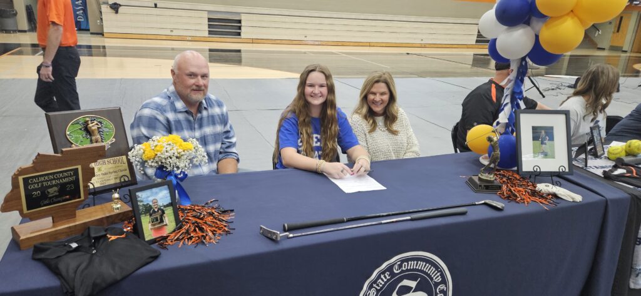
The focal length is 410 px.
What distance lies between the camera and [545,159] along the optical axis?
213 cm

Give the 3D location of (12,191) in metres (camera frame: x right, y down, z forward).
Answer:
(-0.97, 0.14, 1.28)

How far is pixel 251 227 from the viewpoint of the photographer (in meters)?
1.57

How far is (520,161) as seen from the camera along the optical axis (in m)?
2.10

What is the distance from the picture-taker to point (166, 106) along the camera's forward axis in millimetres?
2326

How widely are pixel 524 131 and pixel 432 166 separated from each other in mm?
520

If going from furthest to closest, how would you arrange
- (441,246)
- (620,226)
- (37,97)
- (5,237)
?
(37,97)
(5,237)
(620,226)
(441,246)

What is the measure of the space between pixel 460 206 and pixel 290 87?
20.6ft

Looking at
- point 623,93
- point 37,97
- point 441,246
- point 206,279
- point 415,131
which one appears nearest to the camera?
point 206,279

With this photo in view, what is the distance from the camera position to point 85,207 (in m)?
1.62

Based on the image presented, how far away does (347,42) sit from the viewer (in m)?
18.6

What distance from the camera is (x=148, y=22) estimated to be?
15656mm

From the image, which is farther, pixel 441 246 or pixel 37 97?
pixel 37 97

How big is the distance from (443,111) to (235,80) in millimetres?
4116

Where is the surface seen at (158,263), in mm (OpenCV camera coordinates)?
(-521, 372, 1309)

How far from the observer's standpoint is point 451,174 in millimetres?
2252

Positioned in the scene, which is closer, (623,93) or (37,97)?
(37,97)

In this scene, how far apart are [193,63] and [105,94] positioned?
491 cm

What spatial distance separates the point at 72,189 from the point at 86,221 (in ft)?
0.40

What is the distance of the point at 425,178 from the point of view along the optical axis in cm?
217

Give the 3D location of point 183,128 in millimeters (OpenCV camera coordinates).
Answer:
(-805, -114, 2398)

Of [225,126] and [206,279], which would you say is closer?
[206,279]

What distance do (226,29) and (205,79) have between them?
50.8 feet
